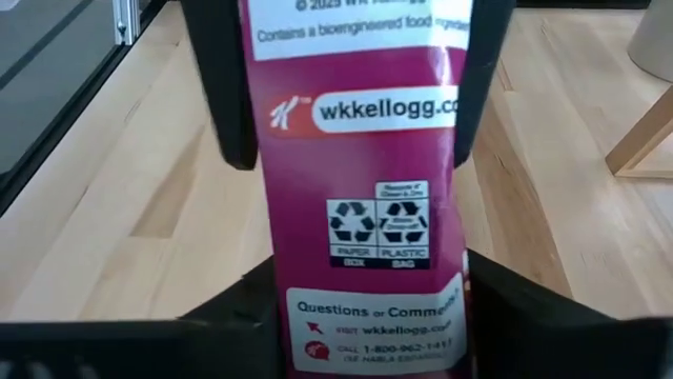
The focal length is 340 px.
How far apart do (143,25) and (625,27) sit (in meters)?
0.59

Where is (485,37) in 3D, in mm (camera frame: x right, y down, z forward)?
(26, -28, 62)

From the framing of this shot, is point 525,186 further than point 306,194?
Yes

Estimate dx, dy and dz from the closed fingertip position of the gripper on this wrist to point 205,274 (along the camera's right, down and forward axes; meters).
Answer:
(-0.101, 0.037, 0.117)

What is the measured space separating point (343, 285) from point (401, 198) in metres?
0.02

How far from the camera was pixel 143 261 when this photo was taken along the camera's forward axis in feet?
0.76

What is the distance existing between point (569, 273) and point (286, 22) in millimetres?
244

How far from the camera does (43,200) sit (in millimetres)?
263

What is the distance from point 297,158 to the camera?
2.62 inches

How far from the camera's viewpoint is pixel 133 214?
0.25 metres

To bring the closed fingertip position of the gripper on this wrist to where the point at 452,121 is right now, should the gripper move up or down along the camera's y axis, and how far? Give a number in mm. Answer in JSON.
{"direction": "up", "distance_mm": 31}

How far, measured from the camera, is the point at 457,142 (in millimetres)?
70

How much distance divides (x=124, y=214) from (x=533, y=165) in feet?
1.07

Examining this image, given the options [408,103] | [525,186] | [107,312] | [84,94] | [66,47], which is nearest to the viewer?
[408,103]

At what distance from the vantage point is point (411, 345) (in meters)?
0.07

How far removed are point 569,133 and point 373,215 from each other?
1.027ft

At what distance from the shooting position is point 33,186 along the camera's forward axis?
27.1cm

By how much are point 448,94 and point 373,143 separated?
0.052ft

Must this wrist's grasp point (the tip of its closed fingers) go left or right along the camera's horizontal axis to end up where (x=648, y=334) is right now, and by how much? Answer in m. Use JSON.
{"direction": "right", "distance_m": 0.024}

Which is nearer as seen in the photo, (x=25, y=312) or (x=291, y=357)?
(x=291, y=357)

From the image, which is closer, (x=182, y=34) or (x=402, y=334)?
(x=402, y=334)

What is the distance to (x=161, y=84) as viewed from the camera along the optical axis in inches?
13.79

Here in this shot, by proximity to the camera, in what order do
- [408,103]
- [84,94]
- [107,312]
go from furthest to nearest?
[84,94] > [107,312] > [408,103]

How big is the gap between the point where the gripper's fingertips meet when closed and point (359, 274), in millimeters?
40

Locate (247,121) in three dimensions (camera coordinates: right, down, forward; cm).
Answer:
(-1.9, -1.3, 6.7)

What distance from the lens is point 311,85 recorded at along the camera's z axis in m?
0.06

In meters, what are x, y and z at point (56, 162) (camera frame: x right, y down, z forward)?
(-0.243, -0.023, 0.286)
